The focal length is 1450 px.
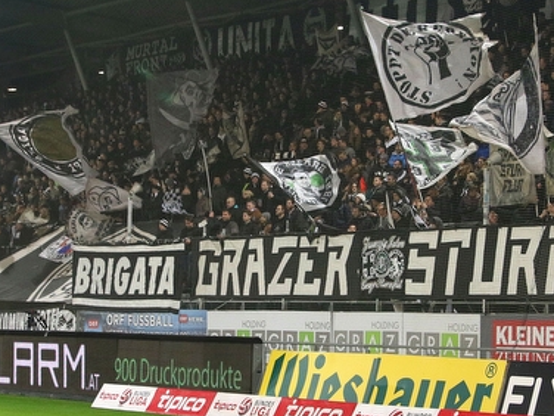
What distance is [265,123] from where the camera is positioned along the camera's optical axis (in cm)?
3200

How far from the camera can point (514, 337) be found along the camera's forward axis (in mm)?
19433

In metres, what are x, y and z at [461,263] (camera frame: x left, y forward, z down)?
(-2.61, 20.42, 0.78)

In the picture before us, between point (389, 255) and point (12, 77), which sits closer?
point (389, 255)

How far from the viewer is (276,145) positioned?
30.4 metres

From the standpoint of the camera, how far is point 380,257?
21.7 metres

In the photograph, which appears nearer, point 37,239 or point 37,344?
point 37,344

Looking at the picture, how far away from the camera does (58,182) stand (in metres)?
30.5

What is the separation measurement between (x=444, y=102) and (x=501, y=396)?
201 inches

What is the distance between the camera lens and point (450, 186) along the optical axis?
2442cm

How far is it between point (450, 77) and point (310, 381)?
4778mm

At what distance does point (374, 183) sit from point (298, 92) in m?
7.56

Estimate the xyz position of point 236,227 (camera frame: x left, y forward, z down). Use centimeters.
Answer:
(76, 2724, 37)

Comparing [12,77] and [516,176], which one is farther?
[12,77]

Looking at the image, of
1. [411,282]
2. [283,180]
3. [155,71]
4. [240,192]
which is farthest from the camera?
[155,71]

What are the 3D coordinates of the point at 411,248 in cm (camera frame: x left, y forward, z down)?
(-197, 2119, 59)

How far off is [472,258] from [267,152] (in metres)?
10.8

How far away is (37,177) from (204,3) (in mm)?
6357

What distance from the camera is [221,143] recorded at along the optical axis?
32320 millimetres

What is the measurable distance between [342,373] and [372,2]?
672 inches

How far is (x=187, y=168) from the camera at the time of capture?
3264 centimetres

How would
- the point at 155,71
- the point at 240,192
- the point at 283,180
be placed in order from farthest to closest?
1. the point at 155,71
2. the point at 240,192
3. the point at 283,180

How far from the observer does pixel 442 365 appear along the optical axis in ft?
58.0
